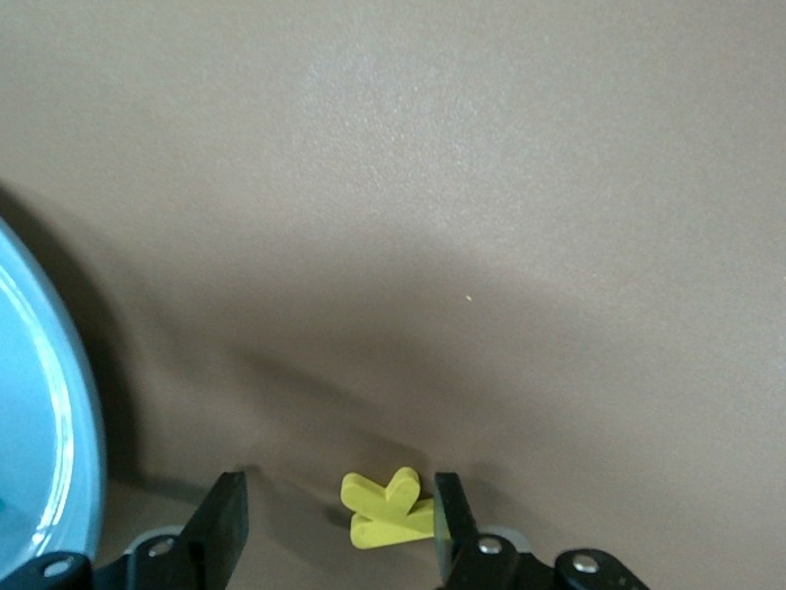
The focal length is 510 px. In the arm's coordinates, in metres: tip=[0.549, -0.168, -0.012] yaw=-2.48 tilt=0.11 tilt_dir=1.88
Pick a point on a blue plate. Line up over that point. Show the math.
Blue plate: pixel (24, 422)
Going straight down, the gripper lands at: (338, 496)
Gap right in the picture ≈ -0.095 m
Gap up in the picture ≈ 0.029 m
Picture right, in the arm's axes = (cos(yaw), sin(yaw)) = (cos(-2.48), sin(-2.48)) = (-0.789, -0.614)
Picture up, in the arm's axes = (-sin(yaw), cos(yaw)) = (0.614, -0.789)
Move = gap right · picture right + gap up · picture up = -0.095 · (-0.789, -0.614) + 0.029 · (0.614, -0.789) = (0.093, 0.035) m
Goal = tip + move = (0.549, -0.168) + (0.093, 0.035) = (0.642, -0.133) m
Length of the move = √(0.093² + 0.035²) = 0.099 m
Lined up to begin with (within 0.02 m)? 0.099 ≥ 0.02, so no
